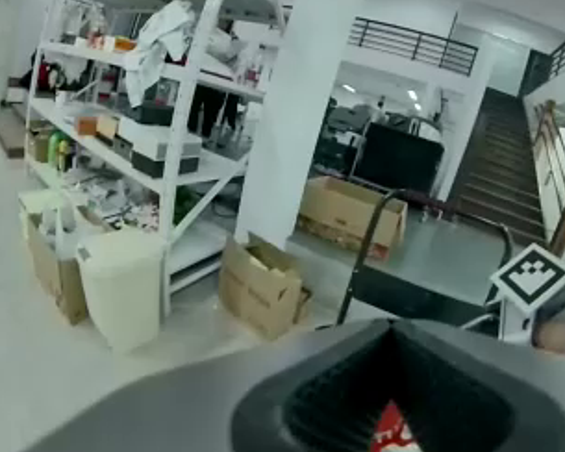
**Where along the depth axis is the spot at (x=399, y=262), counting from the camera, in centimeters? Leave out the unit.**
160.6

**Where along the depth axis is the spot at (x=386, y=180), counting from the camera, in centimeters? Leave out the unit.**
257.8

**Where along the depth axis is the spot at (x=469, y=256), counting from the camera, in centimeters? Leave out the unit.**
186.0

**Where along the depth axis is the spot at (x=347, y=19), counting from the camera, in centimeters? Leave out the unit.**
115.6

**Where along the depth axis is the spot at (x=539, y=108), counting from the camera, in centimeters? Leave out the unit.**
342.8

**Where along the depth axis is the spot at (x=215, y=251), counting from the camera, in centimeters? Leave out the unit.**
160.2

